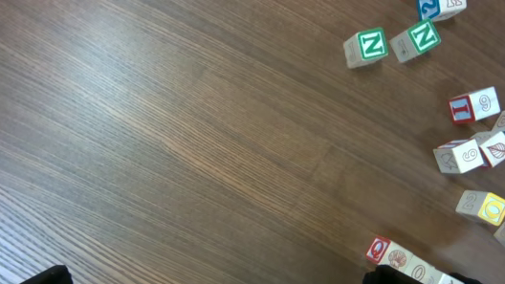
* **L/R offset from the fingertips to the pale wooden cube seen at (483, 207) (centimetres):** right by 29
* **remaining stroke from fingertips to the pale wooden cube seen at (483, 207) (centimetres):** 22
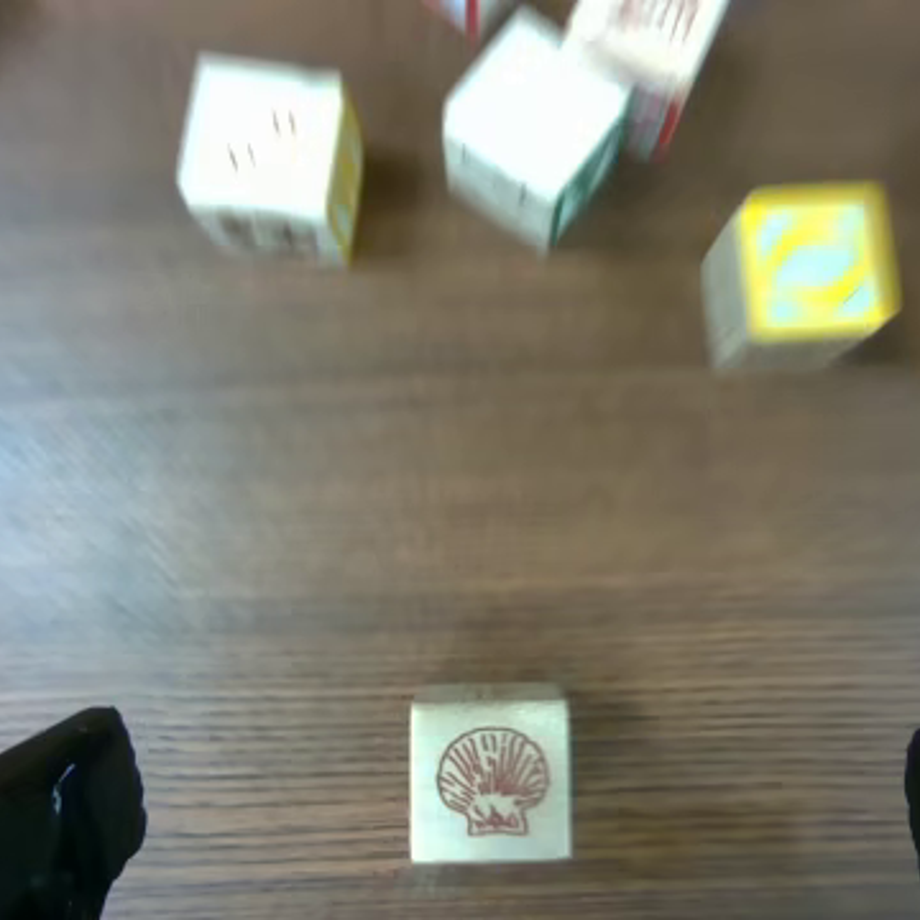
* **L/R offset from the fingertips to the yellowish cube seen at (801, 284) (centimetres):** right by 6
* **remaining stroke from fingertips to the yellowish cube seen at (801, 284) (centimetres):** 10
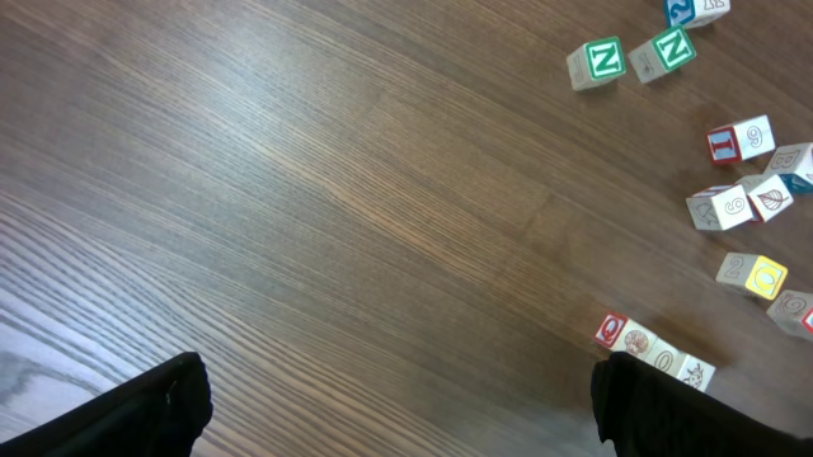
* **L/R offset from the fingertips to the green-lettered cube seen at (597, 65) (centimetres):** right by 15
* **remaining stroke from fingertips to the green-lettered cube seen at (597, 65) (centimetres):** 27
